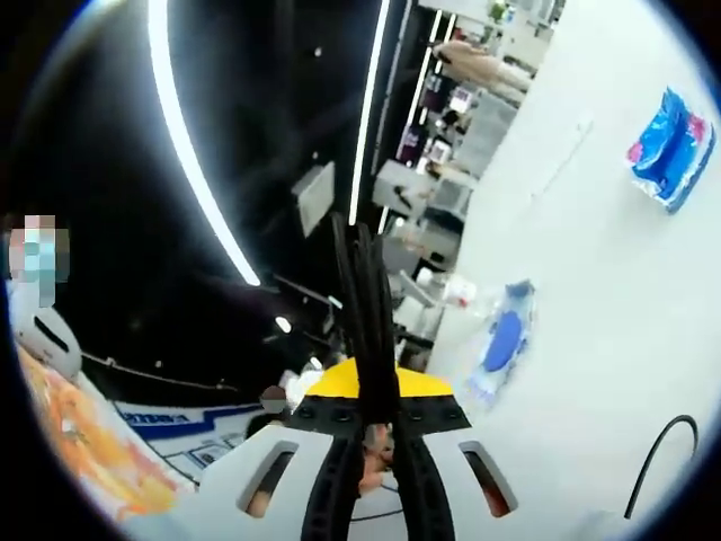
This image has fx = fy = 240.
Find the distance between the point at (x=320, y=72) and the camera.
2.228 metres.
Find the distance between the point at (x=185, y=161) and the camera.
1.102 metres.
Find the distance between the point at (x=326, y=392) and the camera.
0.081 metres.
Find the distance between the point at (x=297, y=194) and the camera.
3.138 metres.
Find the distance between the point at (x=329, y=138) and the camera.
3.265 metres.
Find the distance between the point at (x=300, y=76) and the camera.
2.012 metres.
